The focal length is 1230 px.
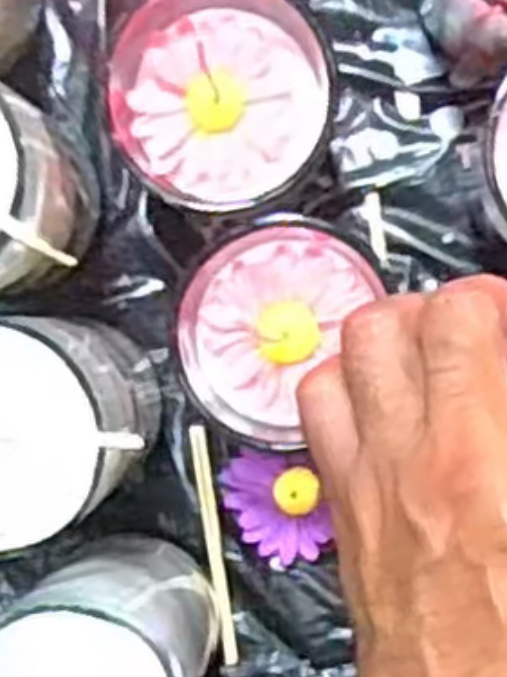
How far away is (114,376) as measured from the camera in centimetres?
46.0

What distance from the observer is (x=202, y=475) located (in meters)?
0.461

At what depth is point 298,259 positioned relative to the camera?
1.298 ft

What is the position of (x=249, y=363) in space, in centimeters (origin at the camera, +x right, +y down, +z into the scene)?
(-0.1, 0.8, 39.9)

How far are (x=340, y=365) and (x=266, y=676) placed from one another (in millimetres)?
175

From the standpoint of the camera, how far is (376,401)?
1.089 feet

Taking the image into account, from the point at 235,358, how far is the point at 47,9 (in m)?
0.161

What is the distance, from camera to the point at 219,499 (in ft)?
1.512

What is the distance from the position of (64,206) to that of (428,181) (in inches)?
5.28

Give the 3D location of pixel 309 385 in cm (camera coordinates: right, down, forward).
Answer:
(1.6, 1.3, 34.8)

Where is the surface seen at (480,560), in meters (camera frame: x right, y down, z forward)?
(0.058, 0.057, 0.307)

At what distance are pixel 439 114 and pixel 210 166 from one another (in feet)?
0.361

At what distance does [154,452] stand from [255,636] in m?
0.081

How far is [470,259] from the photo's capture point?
461mm

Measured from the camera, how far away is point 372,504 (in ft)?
1.088

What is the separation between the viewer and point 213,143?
39.8 centimetres

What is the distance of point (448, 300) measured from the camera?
328mm

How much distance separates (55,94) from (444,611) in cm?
25.2
